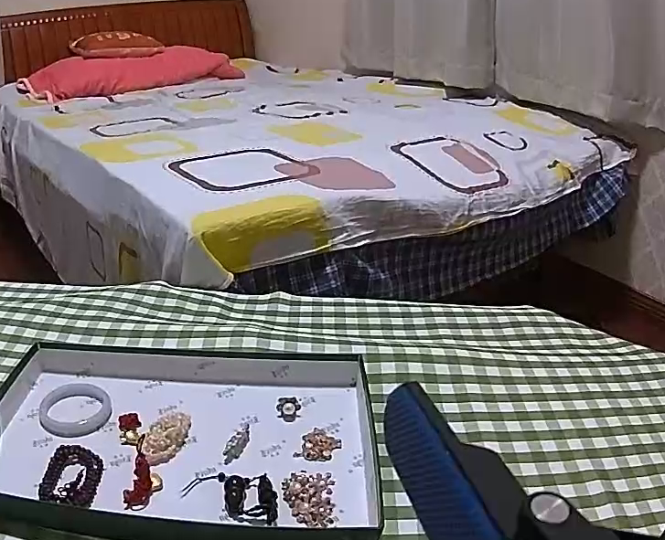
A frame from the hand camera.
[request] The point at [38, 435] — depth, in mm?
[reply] The point at [38, 435] sits about 434 mm away.
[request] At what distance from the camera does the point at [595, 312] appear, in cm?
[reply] The depth is 166.7 cm.
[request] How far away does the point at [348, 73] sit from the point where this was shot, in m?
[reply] About 2.415 m from the camera.
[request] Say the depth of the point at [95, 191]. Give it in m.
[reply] The depth is 0.996 m.
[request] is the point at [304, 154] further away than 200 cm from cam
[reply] No.
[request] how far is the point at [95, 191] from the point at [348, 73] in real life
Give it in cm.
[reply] Estimated: 168.2 cm.
